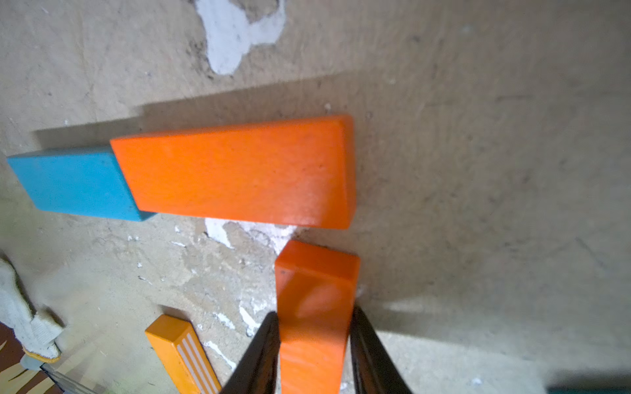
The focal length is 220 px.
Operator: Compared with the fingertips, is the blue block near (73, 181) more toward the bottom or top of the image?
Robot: The blue block near (73, 181) is closer to the top edge than the fingertips.
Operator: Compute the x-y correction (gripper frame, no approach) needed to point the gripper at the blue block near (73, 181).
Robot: Go 11.0 cm left and 4.9 cm up.
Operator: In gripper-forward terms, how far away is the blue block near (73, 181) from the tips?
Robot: Around 2.9 cm to go.
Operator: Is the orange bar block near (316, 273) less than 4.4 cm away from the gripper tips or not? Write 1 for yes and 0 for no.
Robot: 1
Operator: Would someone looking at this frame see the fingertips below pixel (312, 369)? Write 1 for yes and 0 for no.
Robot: 0.
